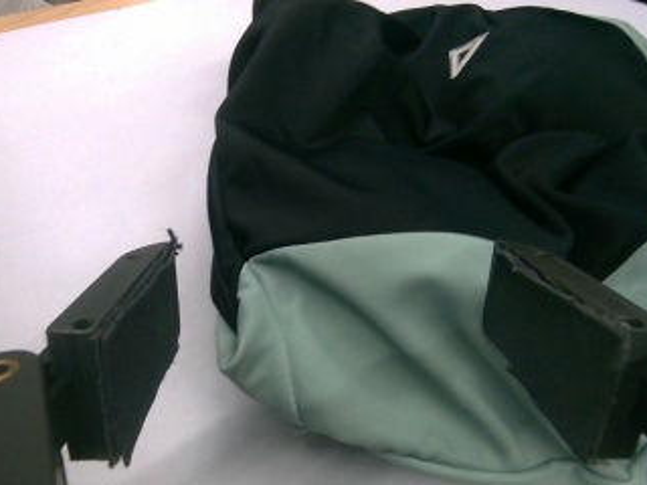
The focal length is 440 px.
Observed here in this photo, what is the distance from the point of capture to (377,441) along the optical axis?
10.7cm

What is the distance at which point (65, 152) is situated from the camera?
21.8 cm

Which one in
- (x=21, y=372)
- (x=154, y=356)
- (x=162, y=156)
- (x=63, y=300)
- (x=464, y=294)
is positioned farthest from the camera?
(x=162, y=156)

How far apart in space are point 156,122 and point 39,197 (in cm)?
7.6

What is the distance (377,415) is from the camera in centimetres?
10.7

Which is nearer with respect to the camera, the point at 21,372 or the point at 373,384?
the point at 21,372

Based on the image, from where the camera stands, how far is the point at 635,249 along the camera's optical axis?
0.567ft

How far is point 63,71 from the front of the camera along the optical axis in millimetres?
271

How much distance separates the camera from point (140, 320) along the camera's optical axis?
0.074 meters

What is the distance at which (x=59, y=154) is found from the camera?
8.54 inches

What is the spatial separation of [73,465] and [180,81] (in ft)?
0.746

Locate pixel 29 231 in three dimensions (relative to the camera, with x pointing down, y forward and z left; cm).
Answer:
(-0.5, 18.1, 12.9)

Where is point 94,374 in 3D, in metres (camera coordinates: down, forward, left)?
(0.019, 0.060, 0.033)

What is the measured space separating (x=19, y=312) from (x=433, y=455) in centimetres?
15.1

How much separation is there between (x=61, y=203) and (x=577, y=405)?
0.207 meters

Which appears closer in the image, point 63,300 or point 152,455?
point 152,455

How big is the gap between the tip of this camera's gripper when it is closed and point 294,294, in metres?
0.010

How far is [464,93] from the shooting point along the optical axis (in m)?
0.237

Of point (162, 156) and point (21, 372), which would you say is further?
point (162, 156)

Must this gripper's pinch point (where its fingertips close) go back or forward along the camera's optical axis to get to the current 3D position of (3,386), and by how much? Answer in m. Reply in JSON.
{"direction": "back", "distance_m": 0.059}

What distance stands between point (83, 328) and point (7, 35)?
0.351 metres

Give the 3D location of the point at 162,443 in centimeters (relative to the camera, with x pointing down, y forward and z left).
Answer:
(6.2, 13.1, 4.9)

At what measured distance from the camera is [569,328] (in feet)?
0.255

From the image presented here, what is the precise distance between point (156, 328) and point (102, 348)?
2.3cm

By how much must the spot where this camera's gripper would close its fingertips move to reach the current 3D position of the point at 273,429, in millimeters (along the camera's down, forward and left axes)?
(52, 23, 16)

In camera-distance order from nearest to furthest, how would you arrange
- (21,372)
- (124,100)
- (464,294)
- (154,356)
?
(21,372), (154,356), (464,294), (124,100)

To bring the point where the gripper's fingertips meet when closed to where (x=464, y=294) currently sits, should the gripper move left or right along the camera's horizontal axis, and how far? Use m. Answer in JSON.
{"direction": "right", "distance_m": 0.032}
